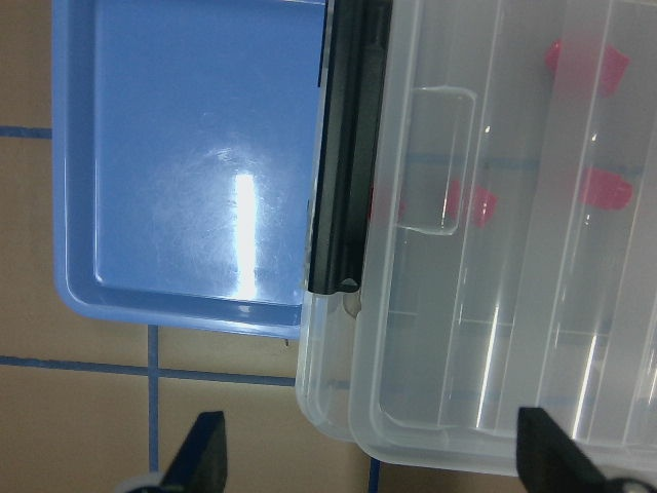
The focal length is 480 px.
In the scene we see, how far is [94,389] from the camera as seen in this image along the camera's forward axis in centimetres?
50.0

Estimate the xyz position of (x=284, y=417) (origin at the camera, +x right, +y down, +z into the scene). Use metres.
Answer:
(-0.049, 0.178, 0.500)

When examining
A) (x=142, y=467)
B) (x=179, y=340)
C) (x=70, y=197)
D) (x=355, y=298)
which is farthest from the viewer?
(x=142, y=467)

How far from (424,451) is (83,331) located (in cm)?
36.3

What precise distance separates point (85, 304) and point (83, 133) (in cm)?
15.9

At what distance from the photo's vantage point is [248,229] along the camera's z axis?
460 millimetres

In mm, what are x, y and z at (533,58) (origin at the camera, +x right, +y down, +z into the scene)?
(179, -169, 421)

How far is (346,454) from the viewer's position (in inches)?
19.92

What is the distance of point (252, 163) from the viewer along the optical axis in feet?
1.468

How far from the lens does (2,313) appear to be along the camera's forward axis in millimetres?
485

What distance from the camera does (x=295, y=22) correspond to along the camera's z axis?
42.1 centimetres

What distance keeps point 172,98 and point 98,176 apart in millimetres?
104

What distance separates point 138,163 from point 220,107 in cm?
9.5

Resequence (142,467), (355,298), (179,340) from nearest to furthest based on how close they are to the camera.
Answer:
(355,298) < (179,340) < (142,467)

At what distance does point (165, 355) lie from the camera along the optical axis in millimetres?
490

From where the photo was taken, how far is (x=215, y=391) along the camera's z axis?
49.6 centimetres

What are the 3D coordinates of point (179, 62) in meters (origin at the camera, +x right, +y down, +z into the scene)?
(-0.138, -0.169, 0.431)

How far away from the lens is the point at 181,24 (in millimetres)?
424

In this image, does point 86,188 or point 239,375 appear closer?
point 86,188

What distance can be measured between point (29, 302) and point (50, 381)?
8.8 centimetres

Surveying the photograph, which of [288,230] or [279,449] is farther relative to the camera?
[279,449]

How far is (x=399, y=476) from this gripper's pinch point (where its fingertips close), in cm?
40.1

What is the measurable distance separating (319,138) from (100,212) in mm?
284

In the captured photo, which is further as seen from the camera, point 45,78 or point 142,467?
point 142,467

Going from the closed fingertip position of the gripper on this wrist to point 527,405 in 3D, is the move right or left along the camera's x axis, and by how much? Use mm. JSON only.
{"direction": "right", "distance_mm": 185}

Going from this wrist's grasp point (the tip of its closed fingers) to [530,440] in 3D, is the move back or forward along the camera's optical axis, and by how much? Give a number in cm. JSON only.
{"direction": "back", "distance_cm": 2.6}

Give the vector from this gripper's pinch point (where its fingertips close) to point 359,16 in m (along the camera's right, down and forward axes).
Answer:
(0.003, -0.184, 0.100)
